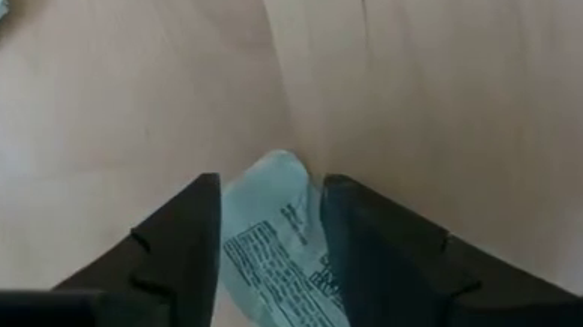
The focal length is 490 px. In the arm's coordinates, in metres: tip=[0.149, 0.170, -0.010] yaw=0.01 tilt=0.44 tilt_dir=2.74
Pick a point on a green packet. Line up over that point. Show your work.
Green packet: pixel (278, 245)
Spot straight below the gripper: (272, 191)
Gap right in the image ≈ 0.004 m
Gap up in the image ≈ -0.009 m
Image right, in the arm's axes = (cos(yaw), sin(yaw)) = (cos(0.01), sin(0.01)) = (1.000, 0.010)
Image up, in the arm's axes = (-sin(yaw), cos(yaw)) = (-0.010, 1.000)
Move = gap right * image right + gap up * image up = 0.004 * (1.000, 0.010) + (-0.009) * (-0.010, 1.000) = (0.004, -0.009) m
Goal = tip + move = (0.149, 0.170) + (0.004, -0.009) = (0.153, 0.161) m
Distance to move = sqrt(0.004^2 + (-0.009)^2) = 0.010 m
Lined up before moving (within 0.02 m)? 0.010 < 0.02, so yes
